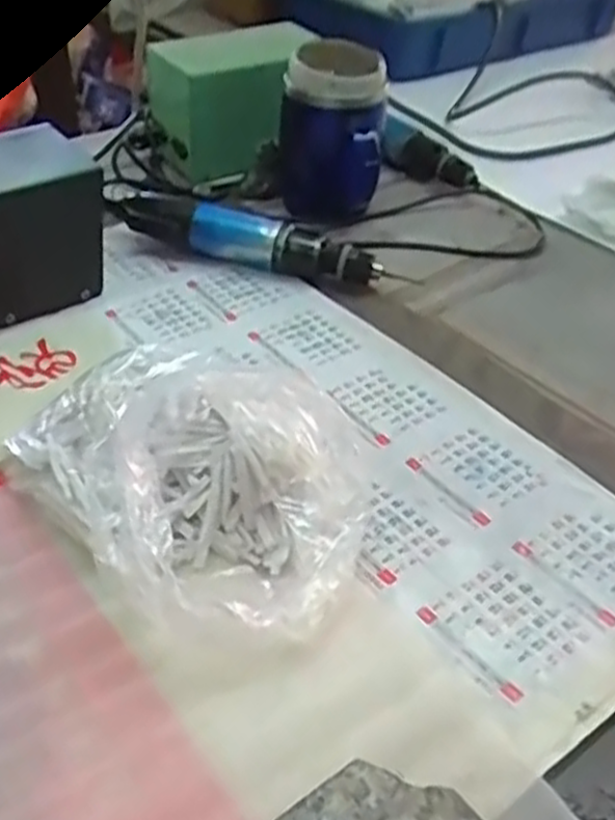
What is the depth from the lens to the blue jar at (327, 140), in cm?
69.3
